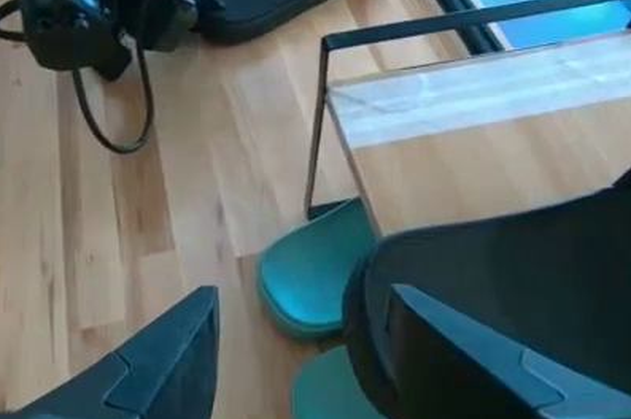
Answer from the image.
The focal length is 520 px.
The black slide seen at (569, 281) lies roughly 0.15 meters from the fingertips.
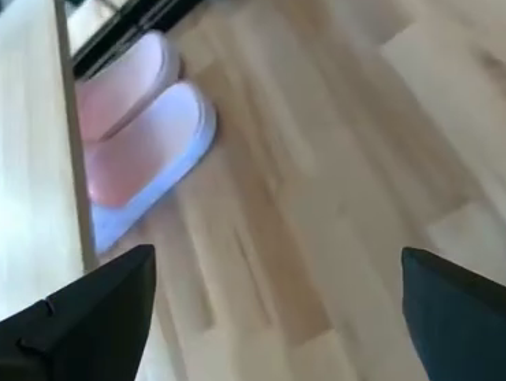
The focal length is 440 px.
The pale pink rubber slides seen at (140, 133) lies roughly 0.36 meters from the fingertips.
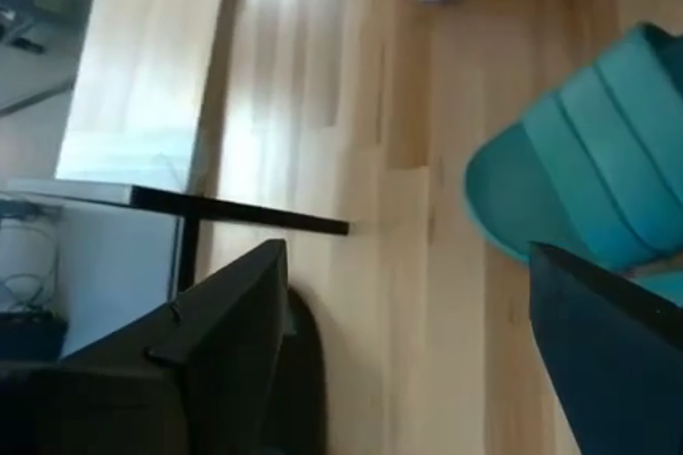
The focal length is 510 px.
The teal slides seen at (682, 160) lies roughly 0.17 meters from the fingertips.
